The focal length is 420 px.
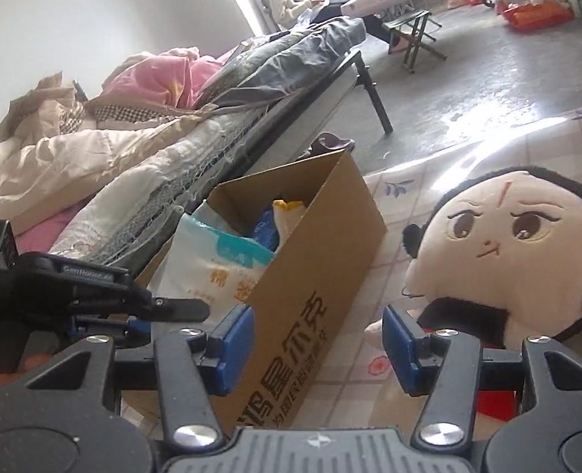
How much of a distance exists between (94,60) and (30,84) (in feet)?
1.739

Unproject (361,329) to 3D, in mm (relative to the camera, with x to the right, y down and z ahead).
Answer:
(64, 86, 379)

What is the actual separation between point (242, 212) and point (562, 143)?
41.7 centimetres

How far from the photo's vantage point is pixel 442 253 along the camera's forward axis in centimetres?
26.0

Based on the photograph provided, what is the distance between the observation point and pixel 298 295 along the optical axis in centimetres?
35.6

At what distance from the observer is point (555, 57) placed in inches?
57.91

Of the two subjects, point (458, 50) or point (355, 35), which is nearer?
point (355, 35)

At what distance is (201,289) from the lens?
12.79 inches

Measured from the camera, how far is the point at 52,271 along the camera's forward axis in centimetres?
23.5

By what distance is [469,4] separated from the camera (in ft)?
9.218

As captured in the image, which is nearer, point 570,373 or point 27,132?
point 570,373

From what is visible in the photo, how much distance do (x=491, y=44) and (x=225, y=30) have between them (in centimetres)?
208.9

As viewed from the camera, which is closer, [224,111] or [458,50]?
[224,111]

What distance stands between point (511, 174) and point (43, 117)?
1.113m

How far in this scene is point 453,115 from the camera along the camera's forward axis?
1.534 metres

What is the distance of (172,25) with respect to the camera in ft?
10.110

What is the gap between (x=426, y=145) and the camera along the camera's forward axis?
1.454m

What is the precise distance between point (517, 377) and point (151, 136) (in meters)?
0.921

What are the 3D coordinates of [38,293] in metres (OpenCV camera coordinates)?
(-0.164, 0.038, 0.238)

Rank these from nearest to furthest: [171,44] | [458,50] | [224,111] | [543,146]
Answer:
[543,146], [224,111], [458,50], [171,44]

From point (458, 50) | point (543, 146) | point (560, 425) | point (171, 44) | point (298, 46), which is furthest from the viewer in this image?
point (171, 44)

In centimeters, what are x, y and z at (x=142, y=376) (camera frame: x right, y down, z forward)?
(-3.4, 3.2, 8.8)

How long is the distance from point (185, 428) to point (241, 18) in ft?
11.284
